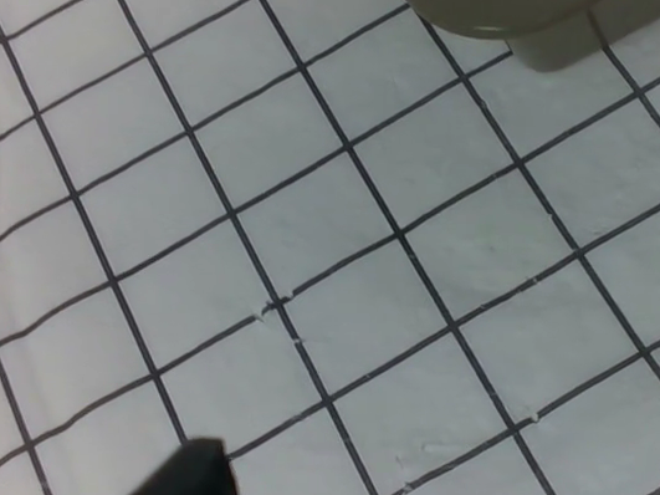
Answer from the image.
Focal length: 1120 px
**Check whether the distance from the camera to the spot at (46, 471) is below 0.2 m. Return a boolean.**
False

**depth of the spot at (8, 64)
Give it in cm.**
44 cm.

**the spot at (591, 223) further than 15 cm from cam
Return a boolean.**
True

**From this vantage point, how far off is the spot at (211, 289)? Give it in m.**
0.38 m.

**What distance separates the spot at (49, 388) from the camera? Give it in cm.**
38 cm.

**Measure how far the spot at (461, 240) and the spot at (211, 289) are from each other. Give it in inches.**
3 in.

